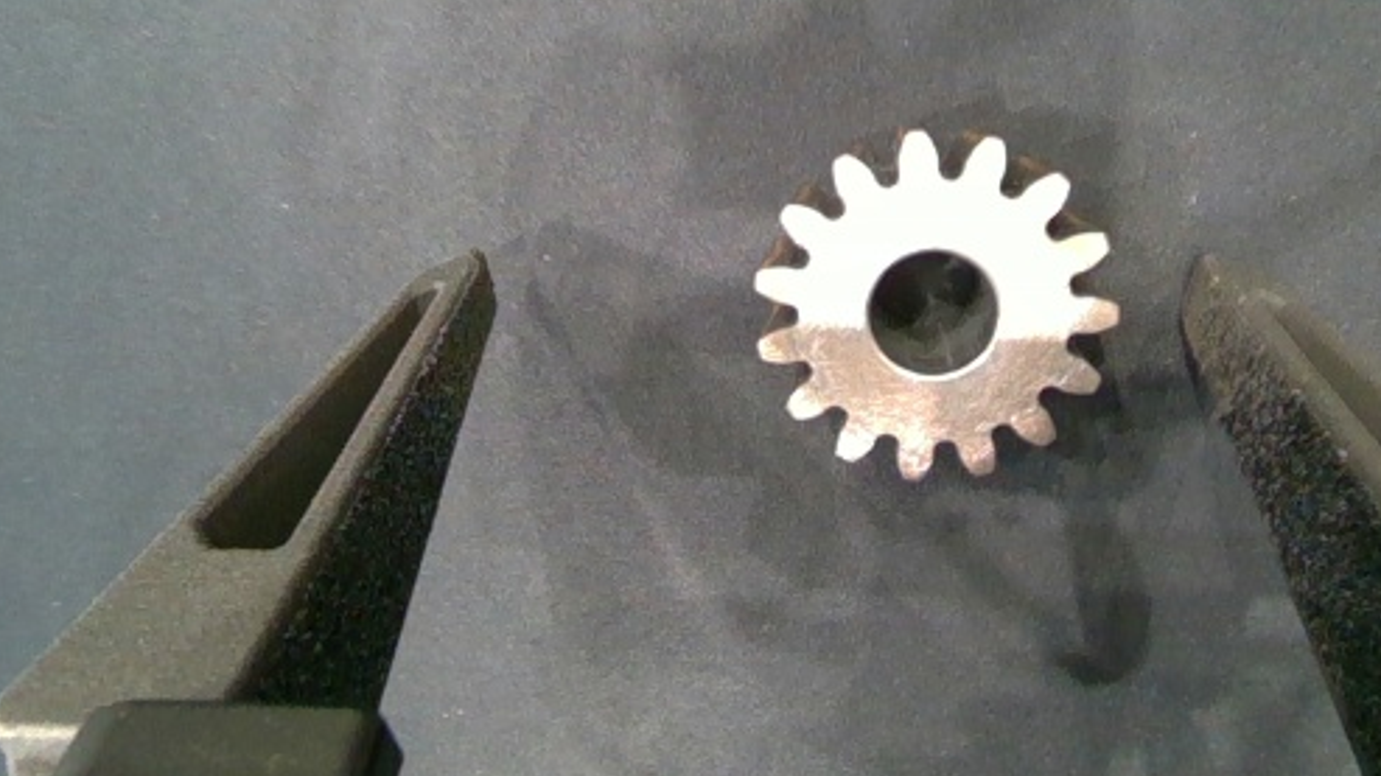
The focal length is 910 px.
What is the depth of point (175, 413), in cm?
14.9
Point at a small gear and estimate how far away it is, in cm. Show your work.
Pixel: (939, 312)
Opposite edges: (929, 134), (943, 439)
Size in pixels = sqrt((943 - 929)^2 + (439 - 134)^2) = 305 px
Actual size ≈ 3.9 cm
Distance from the camera = focal length * actual size / size in pixels = 910 * 3.9 / 305 = 11.6 cm
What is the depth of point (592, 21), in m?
0.13
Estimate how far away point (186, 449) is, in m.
0.15
